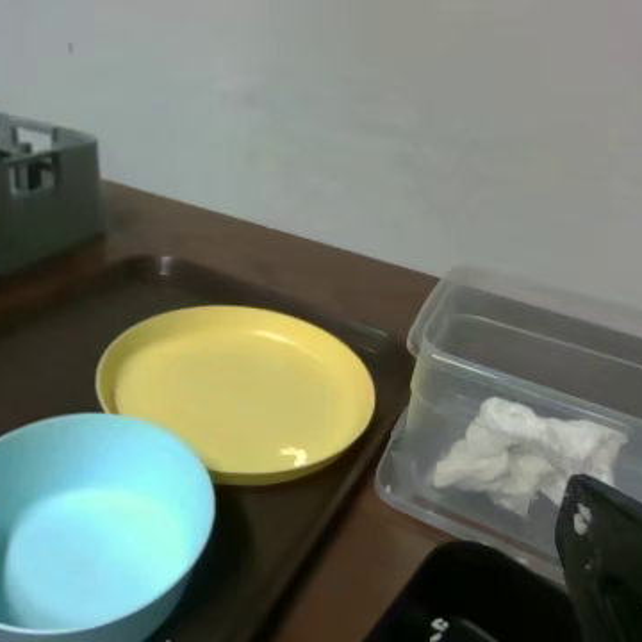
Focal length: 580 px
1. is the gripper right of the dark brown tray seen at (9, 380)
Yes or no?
yes
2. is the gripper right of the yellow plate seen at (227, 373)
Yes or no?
yes
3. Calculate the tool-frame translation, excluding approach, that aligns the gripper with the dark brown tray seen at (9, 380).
left 17.2 cm, down 13.0 cm
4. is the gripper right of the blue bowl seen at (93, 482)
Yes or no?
yes
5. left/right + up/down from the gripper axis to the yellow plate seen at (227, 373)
left 2.6 cm, down 13.9 cm
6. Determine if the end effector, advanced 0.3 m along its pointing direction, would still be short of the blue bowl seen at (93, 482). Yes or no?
no
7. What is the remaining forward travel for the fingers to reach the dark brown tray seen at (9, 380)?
26.6 cm
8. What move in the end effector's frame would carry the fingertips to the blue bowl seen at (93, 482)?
left 8.9 cm, down 13.5 cm, forward 17.0 cm
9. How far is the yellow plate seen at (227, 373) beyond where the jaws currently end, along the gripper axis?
29.2 cm
